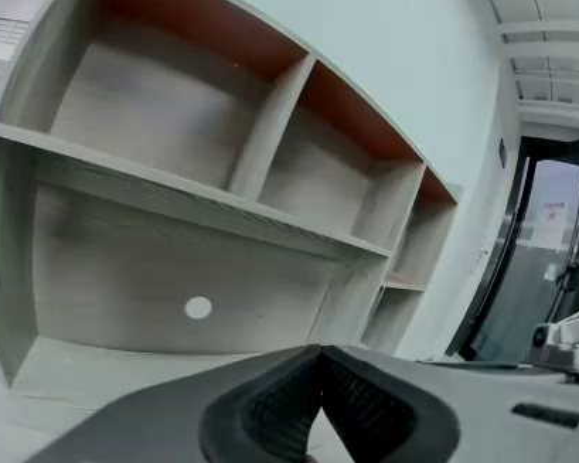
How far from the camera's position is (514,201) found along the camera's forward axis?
1415 mm

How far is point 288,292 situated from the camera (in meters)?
0.480

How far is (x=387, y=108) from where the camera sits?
0.467 meters

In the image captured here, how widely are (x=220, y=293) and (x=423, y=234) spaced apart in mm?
602

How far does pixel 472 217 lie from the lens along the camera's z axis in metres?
1.016

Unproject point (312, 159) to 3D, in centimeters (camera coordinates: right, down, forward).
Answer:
(4.4, -14.8, 42.4)

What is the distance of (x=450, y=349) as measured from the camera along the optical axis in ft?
5.114

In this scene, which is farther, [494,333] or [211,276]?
[494,333]

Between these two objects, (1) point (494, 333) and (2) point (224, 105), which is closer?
(2) point (224, 105)

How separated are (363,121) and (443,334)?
6.091 ft

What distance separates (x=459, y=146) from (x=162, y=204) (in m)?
1.005

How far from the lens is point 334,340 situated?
468 mm

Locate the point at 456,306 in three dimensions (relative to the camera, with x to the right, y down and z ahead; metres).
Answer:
(1.334, 0.603, 1.338)

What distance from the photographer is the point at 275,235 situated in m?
0.413

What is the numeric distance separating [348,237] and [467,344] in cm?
236.8

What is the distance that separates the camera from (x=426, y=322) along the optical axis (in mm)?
1040

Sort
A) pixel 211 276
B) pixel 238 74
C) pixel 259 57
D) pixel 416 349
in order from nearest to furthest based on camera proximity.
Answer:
1. pixel 259 57
2. pixel 238 74
3. pixel 211 276
4. pixel 416 349

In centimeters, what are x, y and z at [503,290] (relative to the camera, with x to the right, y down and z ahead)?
(205.2, 56.1, 140.8)

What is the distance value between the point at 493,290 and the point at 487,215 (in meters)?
0.891

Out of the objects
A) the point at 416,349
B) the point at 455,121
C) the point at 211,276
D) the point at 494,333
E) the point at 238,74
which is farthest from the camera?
the point at 494,333

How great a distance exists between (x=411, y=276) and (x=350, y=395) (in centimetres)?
63.6

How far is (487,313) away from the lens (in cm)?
146.9

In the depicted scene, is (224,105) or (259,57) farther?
(224,105)
